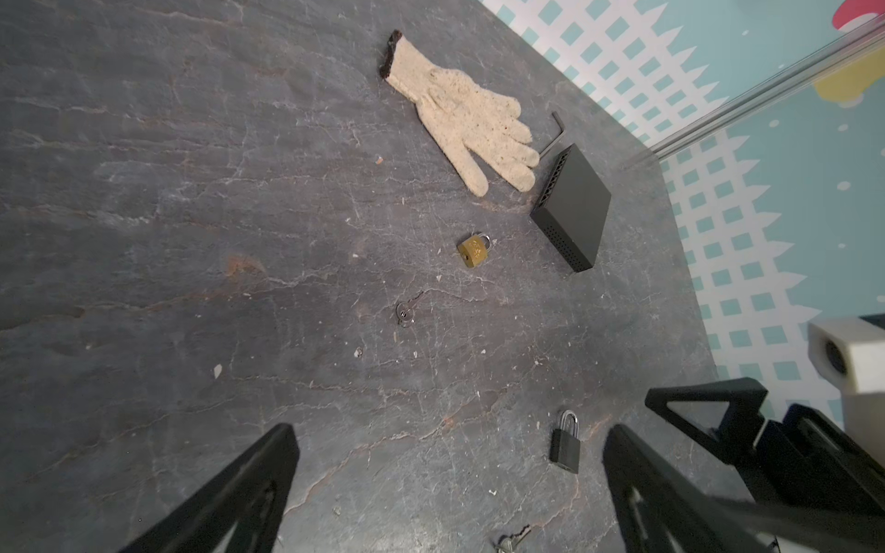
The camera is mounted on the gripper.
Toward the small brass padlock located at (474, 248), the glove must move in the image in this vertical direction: down.
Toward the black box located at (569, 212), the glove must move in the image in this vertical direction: down.
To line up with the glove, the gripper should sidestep right.
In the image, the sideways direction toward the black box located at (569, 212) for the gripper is right.
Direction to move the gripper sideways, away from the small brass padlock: left.
